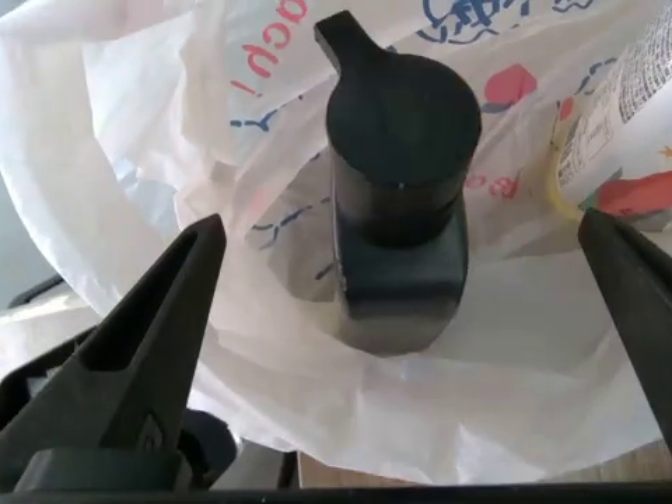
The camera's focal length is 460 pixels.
Give me the depth of the dark container. Give it in cm.

9.5 cm or so.

What's the depth to pixel (x=318, y=87)? Give it in cm.

22.0 cm.

Camera distance of pixel (x=357, y=119)? Give it in cm.

It's about 9.3 cm away.

